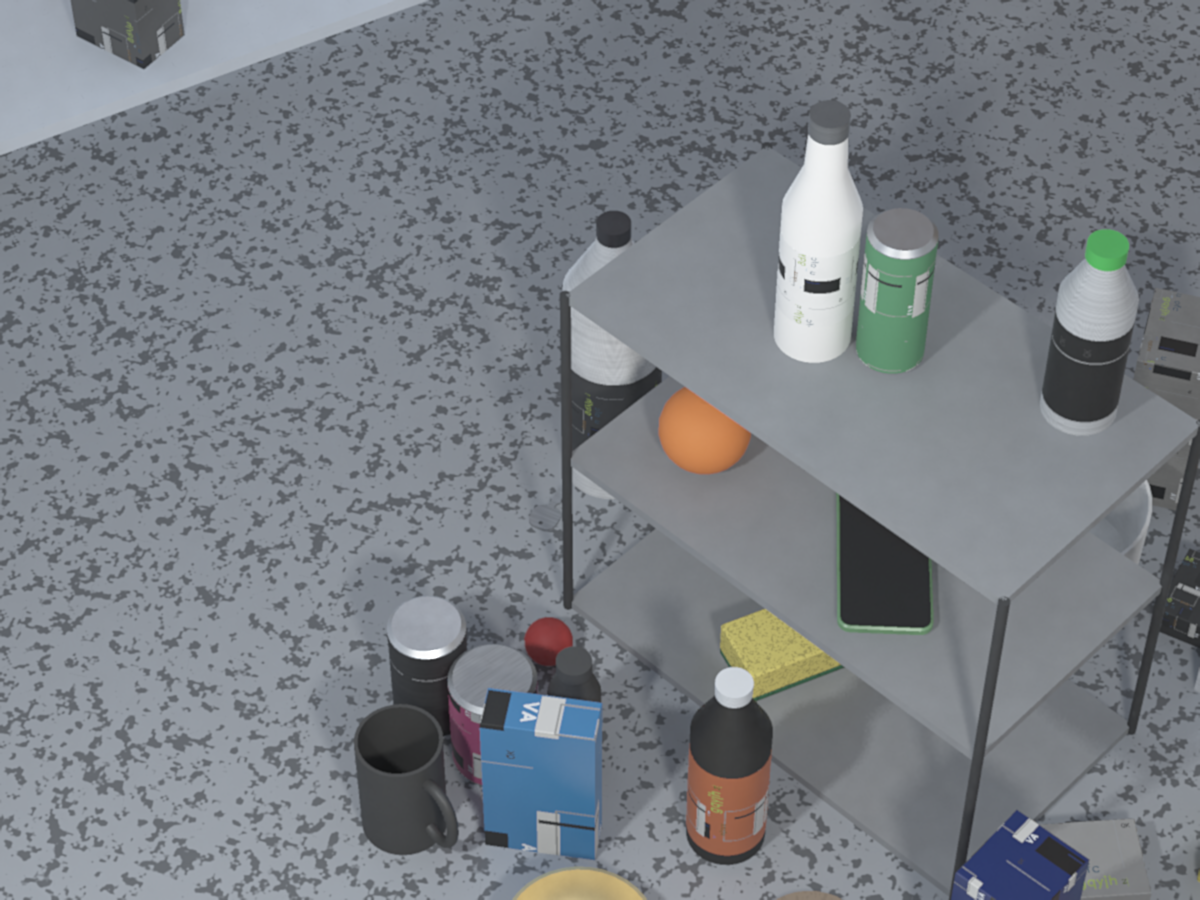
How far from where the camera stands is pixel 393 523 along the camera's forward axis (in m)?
2.713

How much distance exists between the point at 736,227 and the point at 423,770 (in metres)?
0.504

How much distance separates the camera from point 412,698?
2.510 metres

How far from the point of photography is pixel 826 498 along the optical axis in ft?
8.096

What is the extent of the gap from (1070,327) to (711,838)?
1.801 ft

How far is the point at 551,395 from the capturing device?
110.89 inches

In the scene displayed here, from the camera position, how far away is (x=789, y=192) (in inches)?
87.07

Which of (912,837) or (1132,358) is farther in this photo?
(1132,358)

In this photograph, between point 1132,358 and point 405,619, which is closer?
point 405,619

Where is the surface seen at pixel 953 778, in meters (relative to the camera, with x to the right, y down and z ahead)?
(0.298, 0.277, 2.518)

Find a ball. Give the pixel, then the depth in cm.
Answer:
(547, 640), 257.6 cm

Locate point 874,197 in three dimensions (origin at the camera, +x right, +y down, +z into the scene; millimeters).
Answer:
(276, -254, 2994)

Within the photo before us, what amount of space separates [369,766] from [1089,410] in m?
0.642

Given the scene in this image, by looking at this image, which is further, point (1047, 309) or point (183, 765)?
point (1047, 309)

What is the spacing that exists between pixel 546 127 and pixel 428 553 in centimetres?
57.3

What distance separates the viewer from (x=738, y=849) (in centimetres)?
245.5

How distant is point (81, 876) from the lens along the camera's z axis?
2.463 meters

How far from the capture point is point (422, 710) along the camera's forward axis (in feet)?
7.989
